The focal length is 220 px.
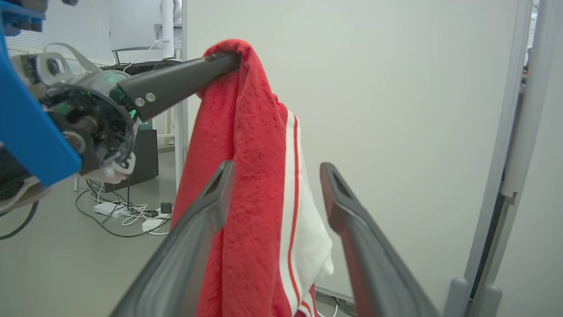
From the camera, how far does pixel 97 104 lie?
104mm

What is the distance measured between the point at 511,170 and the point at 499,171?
25 millimetres

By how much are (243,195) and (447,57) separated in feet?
2.075

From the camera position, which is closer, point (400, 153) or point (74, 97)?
point (74, 97)

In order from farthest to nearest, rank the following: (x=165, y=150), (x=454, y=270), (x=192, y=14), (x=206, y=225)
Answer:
(x=165, y=150)
(x=192, y=14)
(x=454, y=270)
(x=206, y=225)

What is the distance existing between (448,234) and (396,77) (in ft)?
1.451

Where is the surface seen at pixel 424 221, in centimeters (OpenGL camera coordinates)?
(40.1, -17.9, -58.3)

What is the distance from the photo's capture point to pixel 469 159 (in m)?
0.520

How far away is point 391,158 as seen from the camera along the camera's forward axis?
1.935ft

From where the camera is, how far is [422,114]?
544 mm

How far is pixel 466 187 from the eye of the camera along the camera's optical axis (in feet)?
1.749

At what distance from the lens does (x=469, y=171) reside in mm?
524

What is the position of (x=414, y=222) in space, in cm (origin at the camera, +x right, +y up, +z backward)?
(37.8, -18.2, -59.4)

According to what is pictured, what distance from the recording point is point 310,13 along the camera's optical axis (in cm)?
60.5

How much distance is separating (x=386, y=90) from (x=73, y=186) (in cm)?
233.1

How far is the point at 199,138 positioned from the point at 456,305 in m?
0.837

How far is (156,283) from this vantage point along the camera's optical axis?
2.03 inches

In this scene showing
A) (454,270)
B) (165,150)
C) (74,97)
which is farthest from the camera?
(165,150)

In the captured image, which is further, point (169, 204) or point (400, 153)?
point (169, 204)

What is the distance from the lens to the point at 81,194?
5.114 ft

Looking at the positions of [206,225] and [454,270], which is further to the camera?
[454,270]

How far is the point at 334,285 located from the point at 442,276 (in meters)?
0.317

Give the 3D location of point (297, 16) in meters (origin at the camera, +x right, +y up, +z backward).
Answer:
(0.053, 0.410, -0.620)
